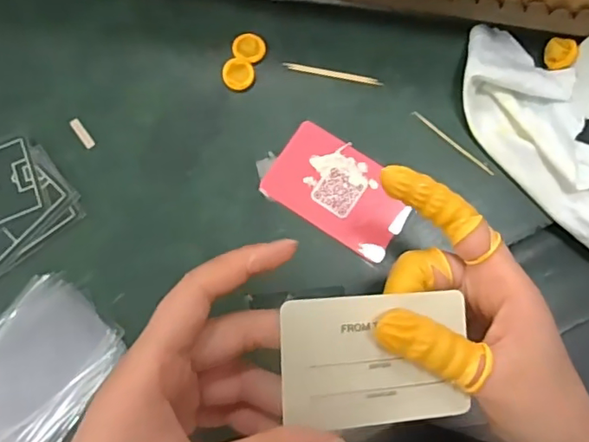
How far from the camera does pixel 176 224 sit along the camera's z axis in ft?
1.13

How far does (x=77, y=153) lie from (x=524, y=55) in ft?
0.96

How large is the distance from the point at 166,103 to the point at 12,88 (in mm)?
101

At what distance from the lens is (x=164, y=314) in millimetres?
223

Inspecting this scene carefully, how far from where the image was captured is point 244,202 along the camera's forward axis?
1.129 ft

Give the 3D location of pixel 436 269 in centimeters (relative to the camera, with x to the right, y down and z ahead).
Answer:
(6.7, 2.2, 25.9)

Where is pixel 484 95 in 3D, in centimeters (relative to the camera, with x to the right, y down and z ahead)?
(12.1, -8.0, 34.6)

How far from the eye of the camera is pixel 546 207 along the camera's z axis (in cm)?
33.1

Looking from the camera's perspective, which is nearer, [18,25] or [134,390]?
[134,390]

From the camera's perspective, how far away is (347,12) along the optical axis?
0.37 meters

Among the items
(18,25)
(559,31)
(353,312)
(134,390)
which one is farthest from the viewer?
(18,25)

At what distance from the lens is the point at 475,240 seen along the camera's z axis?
25.2cm

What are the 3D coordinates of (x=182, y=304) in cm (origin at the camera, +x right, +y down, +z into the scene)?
(-4.4, 3.2, 22.4)

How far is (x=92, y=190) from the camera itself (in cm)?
35.2

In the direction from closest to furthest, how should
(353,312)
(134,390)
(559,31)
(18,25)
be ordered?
(134,390) < (353,312) < (559,31) < (18,25)

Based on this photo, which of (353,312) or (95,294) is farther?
(95,294)

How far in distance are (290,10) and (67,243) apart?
8.08 inches

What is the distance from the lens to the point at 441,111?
1.154 ft

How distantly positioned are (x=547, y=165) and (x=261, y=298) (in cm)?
19.1

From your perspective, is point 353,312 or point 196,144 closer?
point 353,312

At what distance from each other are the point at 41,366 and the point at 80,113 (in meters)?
0.15

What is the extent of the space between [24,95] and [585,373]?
3.455ft

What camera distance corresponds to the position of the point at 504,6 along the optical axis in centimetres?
32.0
